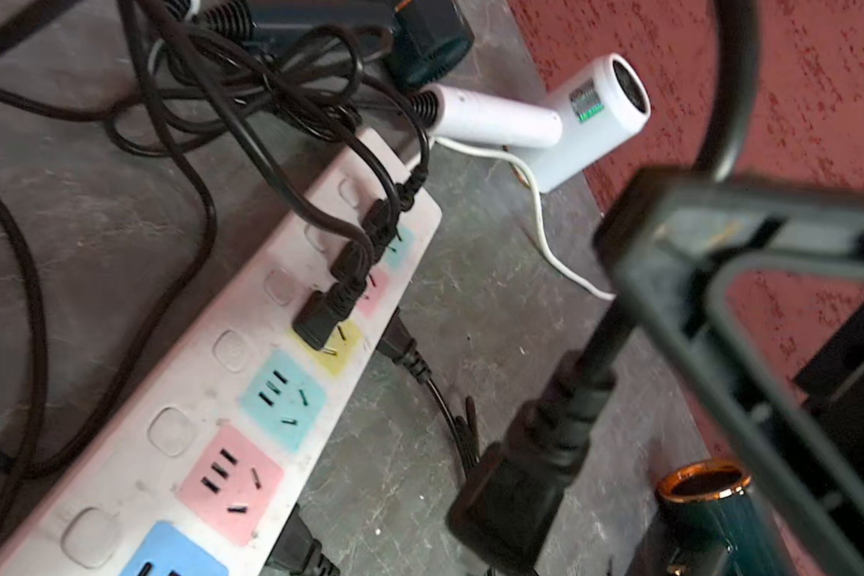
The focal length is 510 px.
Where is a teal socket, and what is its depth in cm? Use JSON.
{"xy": [280, 404], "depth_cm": 22.6}
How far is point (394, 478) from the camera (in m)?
0.290
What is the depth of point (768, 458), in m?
0.072
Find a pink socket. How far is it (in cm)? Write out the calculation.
Location: (229, 483)
Endpoints: (197, 460), (267, 507)
Span in the image = √((267 − 197)² + (507 − 460)²) = 84 px
Physical span ≈ 3.4 cm
Distance from the camera = focal length × physical span ÷ span in the image = 510 × 3.4 ÷ 84 = 20.6 cm
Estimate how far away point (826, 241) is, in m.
0.066
